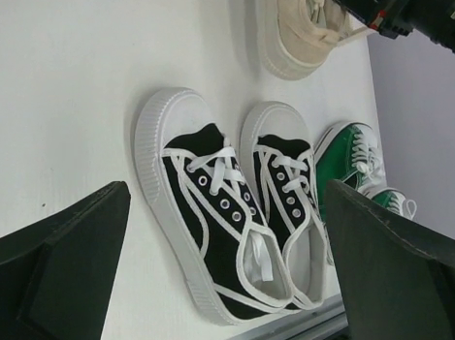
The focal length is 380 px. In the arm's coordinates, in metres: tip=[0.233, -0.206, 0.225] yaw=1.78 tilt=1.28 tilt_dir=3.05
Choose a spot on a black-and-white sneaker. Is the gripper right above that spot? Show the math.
Black-and-white sneaker: pixel (201, 200)
Going straight down, the gripper lands at: (37, 220)
Error right in the image ≈ 0.121 m
Error up in the image ≈ 0.023 m
Image right, in the arm's axes = (cos(yaw), sin(yaw)) = (cos(1.78), sin(1.78)) = (-0.208, 0.978)
Image up, in the arm's axes = (-sin(yaw), cos(yaw)) = (-0.978, -0.208)
Move = error right × image right + error up × image up = 0.121 × (-0.208, 0.978) + 0.023 × (-0.978, -0.208) = (-0.048, 0.114) m
New position = tip + move = (0.233, -0.206) + (-0.048, 0.114) = (0.185, -0.092) m
Distance to move = √((-0.048)² + 0.114²) = 0.124 m
Lined up (within 0.02 m)? 0.124 ≥ 0.02, so no
